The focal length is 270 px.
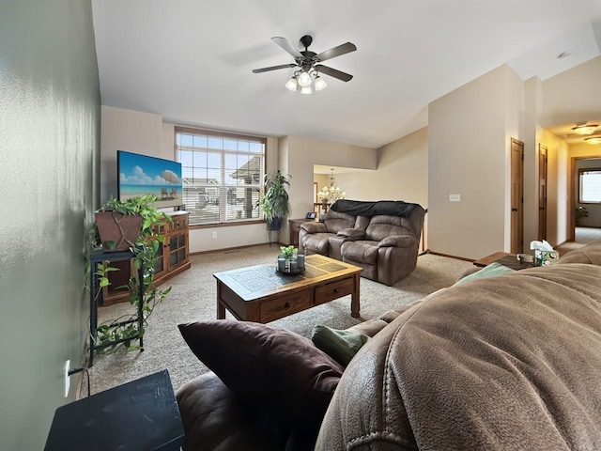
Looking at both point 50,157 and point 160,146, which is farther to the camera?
point 160,146

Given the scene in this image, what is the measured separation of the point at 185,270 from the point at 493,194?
5.07 metres

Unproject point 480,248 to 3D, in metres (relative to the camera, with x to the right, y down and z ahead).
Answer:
(3.05, 0.39, 4.59)

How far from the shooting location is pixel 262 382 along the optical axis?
0.74m

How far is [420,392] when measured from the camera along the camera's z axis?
0.33m

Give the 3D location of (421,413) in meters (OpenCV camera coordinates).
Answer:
(0.14, 0.22, 0.31)

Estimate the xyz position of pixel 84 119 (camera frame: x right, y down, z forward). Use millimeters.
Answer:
(-1611, -790, 2025)

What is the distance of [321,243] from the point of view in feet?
14.2

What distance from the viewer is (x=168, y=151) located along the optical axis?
4898 millimetres

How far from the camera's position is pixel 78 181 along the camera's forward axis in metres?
1.72

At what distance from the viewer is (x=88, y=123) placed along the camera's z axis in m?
2.32

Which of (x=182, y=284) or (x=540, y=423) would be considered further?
(x=182, y=284)

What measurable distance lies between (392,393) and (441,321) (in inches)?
7.1

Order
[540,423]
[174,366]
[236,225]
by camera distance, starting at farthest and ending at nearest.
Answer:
[236,225], [174,366], [540,423]

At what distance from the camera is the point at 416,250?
3.88m

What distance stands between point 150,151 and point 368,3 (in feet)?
12.0

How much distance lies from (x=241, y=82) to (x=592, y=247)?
3932mm

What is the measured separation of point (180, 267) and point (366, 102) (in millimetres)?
4163

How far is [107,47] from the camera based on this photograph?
9.29 ft

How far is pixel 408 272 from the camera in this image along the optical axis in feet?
12.5

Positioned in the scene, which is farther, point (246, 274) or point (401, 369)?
point (246, 274)

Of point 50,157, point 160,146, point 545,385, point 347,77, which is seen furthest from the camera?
point 160,146

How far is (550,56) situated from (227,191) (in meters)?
5.96
